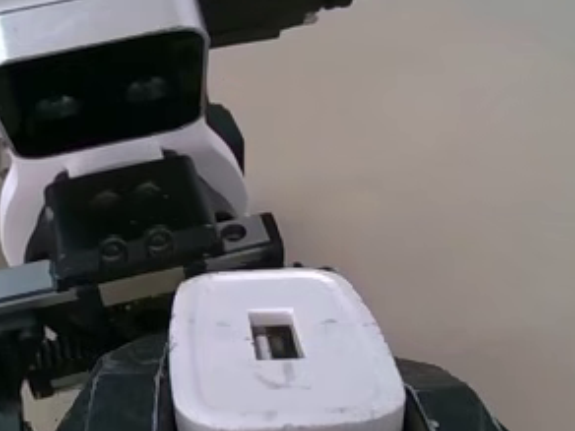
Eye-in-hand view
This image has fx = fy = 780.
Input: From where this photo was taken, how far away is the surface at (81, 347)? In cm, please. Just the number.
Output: 15.8
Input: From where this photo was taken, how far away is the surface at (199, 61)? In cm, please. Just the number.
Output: 14.7
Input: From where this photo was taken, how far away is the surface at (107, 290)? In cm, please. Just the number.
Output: 15.3
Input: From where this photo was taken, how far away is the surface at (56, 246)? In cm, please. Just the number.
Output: 16.2
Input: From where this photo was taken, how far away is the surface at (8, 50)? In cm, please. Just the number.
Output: 12.8
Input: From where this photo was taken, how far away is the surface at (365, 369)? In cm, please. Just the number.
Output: 7.6
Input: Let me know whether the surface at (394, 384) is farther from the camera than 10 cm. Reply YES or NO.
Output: NO.
